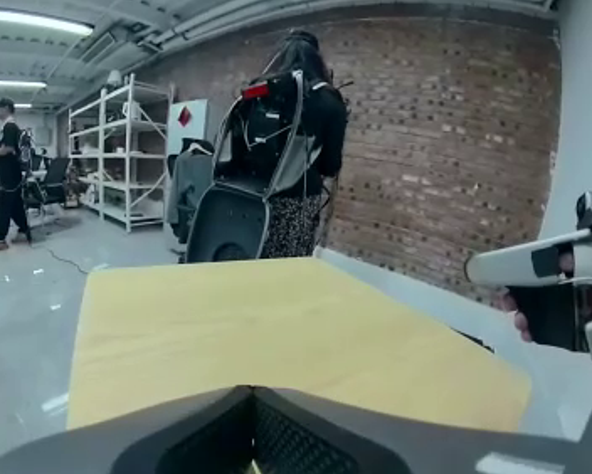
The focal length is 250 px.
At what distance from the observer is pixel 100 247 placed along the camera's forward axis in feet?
7.18

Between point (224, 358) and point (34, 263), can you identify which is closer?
point (224, 358)

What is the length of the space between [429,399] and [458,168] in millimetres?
1895

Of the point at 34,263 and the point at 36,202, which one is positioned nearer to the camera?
the point at 34,263

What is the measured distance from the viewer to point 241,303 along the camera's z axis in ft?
1.37

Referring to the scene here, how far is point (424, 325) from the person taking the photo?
0.46m

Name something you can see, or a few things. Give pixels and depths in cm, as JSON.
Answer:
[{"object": "tabletop", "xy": [264, 330], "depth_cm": 35.8}]

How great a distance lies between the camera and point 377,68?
1.86m

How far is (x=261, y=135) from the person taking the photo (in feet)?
2.85

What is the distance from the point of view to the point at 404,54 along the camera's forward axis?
5.740 ft

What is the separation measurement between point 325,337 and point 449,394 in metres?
0.19

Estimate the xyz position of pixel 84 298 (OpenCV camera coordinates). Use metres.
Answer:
(-0.335, 0.095, 0.313)

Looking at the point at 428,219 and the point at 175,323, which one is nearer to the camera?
the point at 175,323

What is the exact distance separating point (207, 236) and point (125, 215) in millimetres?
2724

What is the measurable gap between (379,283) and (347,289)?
5.439 feet

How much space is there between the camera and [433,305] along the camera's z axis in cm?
190.2

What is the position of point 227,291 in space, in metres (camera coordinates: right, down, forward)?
(-0.126, 0.102, 0.454)

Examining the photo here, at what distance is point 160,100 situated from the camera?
3.01 m
